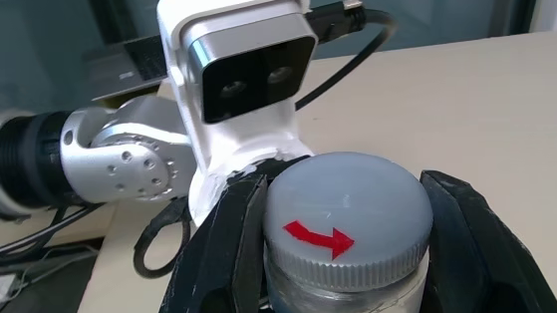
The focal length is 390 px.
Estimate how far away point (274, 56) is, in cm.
15.5
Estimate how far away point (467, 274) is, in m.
0.092
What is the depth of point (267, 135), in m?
0.204
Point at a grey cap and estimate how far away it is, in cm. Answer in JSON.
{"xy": [349, 220], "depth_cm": 11.3}
